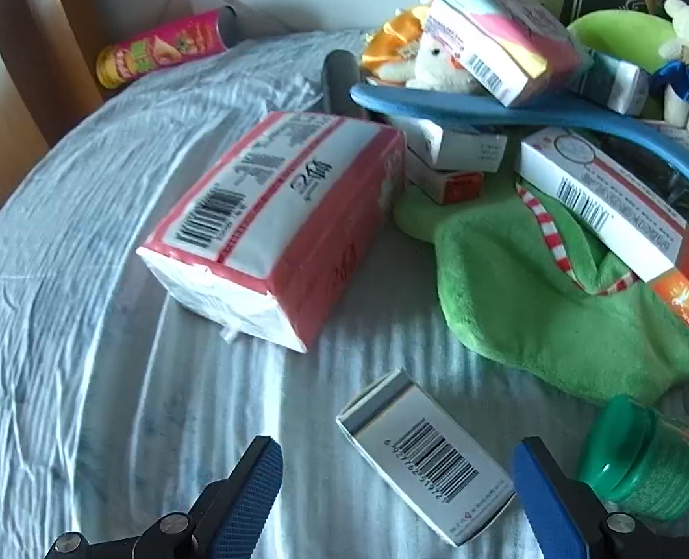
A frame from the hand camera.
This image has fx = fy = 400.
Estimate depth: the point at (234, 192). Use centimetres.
17.0
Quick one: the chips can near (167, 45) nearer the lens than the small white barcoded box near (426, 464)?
no
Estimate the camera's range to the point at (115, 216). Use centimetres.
27.3
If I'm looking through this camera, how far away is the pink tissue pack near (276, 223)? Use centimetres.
15.5
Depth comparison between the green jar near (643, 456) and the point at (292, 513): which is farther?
point at (292, 513)
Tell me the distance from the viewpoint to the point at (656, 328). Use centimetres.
15.2
